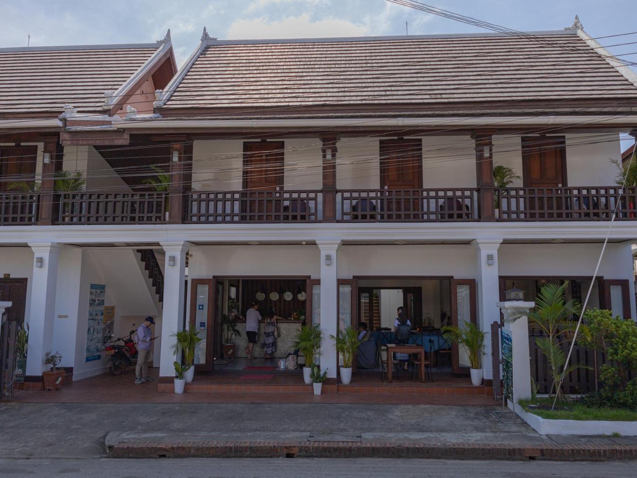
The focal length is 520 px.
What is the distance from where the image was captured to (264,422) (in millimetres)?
9130

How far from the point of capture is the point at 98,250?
46.2 ft

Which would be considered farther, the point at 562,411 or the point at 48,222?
the point at 48,222

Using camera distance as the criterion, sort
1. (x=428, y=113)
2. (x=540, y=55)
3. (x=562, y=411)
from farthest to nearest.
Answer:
(x=540, y=55) > (x=428, y=113) > (x=562, y=411)

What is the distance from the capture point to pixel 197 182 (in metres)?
13.7

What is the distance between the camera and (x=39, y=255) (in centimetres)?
1252

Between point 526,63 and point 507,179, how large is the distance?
3.49 m

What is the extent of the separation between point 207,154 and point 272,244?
10.3 ft

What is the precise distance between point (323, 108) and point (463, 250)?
489 cm

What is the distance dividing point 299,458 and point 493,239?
21.8 feet

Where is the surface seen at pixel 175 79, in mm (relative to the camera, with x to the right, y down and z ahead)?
(-3862, -4303, 14186)

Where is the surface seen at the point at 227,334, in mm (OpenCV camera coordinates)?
(-2758, 2869, 15853)

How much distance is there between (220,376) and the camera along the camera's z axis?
1302 centimetres

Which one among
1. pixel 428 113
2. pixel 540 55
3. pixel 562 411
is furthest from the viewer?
pixel 540 55

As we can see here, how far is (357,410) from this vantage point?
10031mm

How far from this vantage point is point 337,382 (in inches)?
466

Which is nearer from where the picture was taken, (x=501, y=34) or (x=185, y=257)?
(x=185, y=257)

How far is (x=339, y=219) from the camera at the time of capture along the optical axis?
42.1 ft

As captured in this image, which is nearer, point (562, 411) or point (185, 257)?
point (562, 411)

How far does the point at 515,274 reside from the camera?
503 inches

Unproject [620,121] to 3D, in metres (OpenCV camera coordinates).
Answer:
(6.65, -2.59, 11.33)

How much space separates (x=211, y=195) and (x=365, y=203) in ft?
13.3

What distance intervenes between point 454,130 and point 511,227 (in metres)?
2.56
